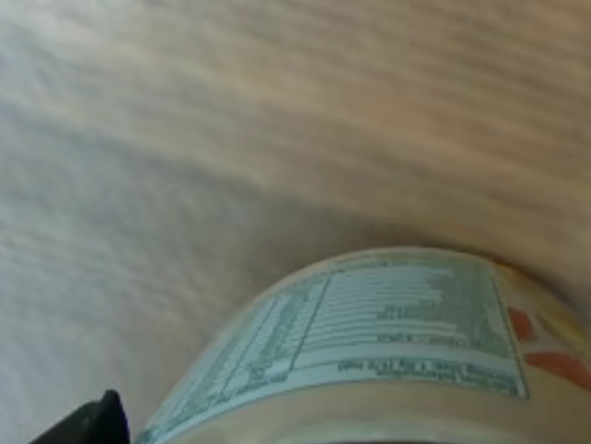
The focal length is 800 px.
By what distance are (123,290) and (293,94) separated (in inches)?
1.53

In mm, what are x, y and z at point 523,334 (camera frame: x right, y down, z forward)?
(25, 12, 86)

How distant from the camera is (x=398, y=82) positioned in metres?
0.110

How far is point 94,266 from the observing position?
0.124 meters

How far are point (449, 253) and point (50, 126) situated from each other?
6.1cm

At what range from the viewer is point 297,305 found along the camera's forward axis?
0.321 ft

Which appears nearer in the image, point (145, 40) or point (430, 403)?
point (430, 403)

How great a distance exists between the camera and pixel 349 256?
0.114 meters

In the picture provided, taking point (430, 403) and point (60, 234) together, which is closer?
point (430, 403)

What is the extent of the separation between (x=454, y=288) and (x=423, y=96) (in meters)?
0.029

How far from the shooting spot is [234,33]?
0.113 m

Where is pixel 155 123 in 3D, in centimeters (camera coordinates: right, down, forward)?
(-2.0, -1.4, 11.7)

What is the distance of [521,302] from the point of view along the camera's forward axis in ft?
0.324

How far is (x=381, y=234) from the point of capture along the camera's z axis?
11.6 cm

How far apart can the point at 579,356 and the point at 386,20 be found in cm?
5.2

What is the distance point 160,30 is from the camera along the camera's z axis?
0.114 m

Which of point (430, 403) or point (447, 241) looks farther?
point (447, 241)

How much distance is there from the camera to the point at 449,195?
0.113 metres

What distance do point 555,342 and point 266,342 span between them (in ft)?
0.107

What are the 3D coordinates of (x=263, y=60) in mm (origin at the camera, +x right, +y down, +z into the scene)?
(-4, -23, 113)

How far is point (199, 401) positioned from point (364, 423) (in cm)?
2.1
